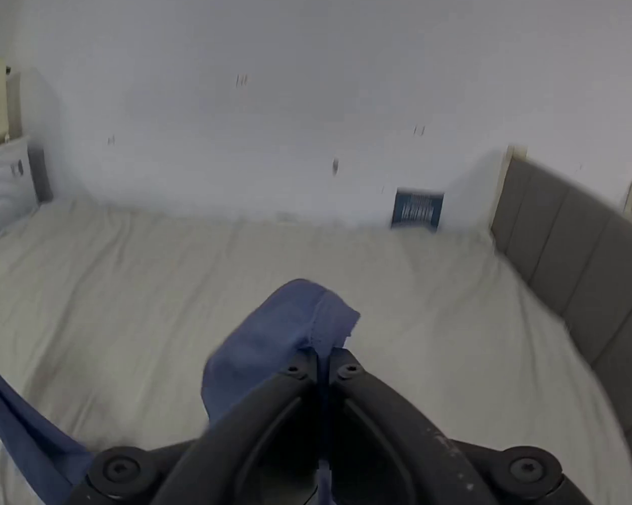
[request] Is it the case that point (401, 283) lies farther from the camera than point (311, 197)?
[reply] nope
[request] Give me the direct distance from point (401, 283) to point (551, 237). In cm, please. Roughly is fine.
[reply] about 39 centimetres
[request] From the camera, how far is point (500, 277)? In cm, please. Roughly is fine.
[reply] about 65 centimetres
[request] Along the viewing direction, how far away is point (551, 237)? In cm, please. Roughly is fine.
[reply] about 53 centimetres
